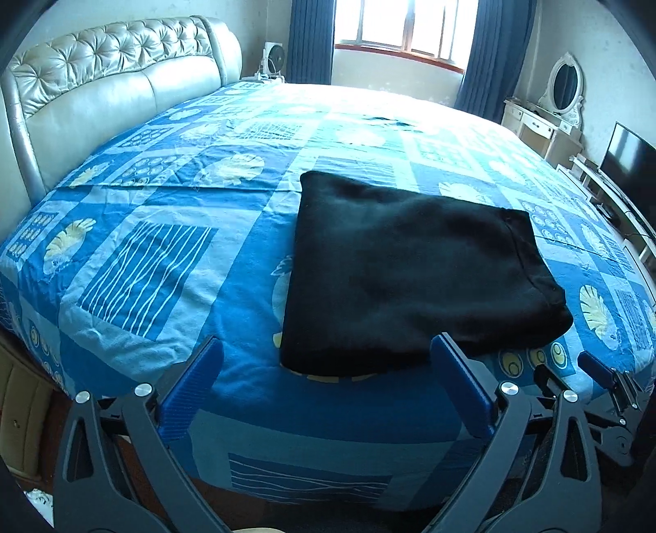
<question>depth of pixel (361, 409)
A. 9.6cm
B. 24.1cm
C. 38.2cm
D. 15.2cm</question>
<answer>D.</answer>
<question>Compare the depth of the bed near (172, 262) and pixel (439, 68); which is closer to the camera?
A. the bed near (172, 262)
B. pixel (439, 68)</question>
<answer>A.</answer>
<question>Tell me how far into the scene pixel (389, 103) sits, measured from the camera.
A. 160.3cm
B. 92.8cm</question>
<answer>B.</answer>
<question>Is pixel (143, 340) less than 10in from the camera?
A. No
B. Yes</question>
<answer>B.</answer>
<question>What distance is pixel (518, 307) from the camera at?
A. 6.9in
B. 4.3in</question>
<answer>A.</answer>
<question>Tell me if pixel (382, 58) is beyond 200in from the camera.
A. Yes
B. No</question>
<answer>B.</answer>
